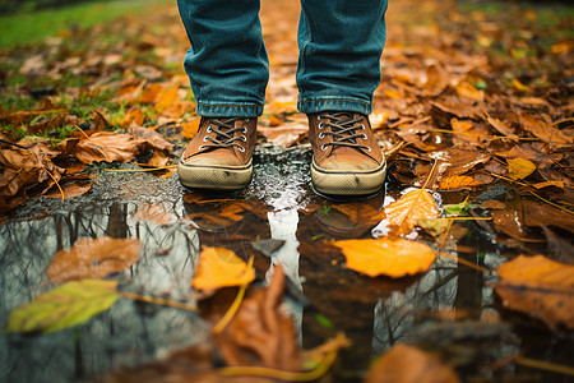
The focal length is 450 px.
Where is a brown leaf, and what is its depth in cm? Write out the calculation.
Pixel: (262, 331)
Edges: (253, 365), (278, 264)
Span in the image = sqrt((278 - 253)**2 + (365 - 264)**2) = 104 px
True span ~ 8.5 cm
Depth = focal length * true span / span in the image = 450 * 8.5 / 104 = 36.8 cm
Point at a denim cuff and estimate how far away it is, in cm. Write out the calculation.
Pixel: (334, 105)
Edges: (297, 105), (371, 106)
Span in the image = sqrt((371 - 297)**2 + (106 - 105)**2) = 74 px
True span ~ 10.9 cm
Depth = focal length * true span / span in the image = 450 * 10.9 / 74 = 66.3 cm
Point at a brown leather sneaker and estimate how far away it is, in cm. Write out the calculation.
Pixel: (345, 155)
Edges: (324, 112), (365, 193)
Span in the image = sqrt((365 - 324)**2 + (193 - 112)**2) = 91 px
True span ~ 12.5 cm
Depth = focal length * true span / span in the image = 450 * 12.5 / 91 = 61.8 cm
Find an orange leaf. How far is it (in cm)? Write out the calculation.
Pixel: (387, 257)
Edges: (334, 244), (434, 259)
Span in the image = sqrt((434 - 334)**2 + (259 - 244)**2) = 101 px
True span ~ 10.6 cm
Depth = focal length * true span / span in the image = 450 * 10.6 / 101 = 47.2 cm
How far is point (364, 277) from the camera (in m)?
0.456
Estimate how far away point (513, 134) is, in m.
0.751
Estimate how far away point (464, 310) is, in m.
0.419
